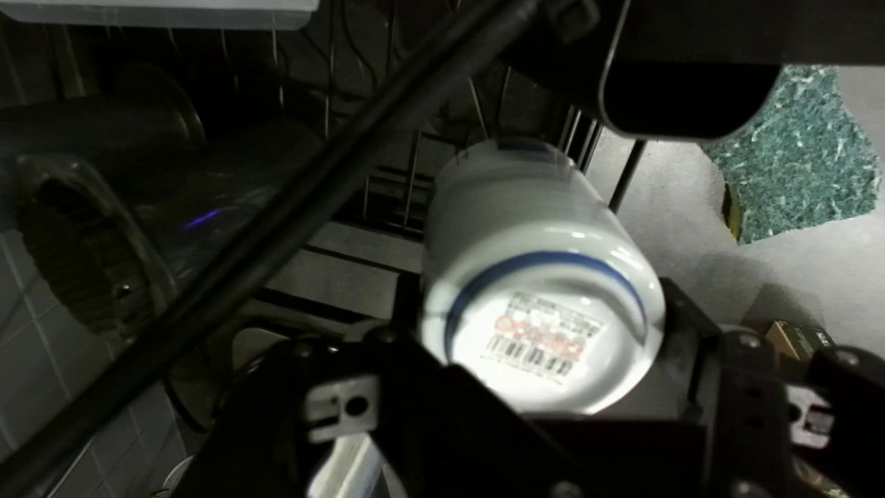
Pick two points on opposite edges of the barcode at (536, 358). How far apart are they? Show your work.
Real size ≈ 2.6 cm
Endpoints: (488, 343), (570, 370)
Size in the image = √((570 − 488)² + (370 − 343)²) = 86 px
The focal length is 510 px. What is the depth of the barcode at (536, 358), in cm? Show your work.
Distance = focal length × real size / size in the image = 510 × 2.6 / 86 = 15.4 cm
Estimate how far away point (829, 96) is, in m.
0.257
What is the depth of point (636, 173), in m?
0.324
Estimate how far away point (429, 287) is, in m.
0.141
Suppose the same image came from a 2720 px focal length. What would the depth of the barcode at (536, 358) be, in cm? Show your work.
Distance = focal length × real size / size in the image = 2720 × 2.6 / 86 = 82.2 cm
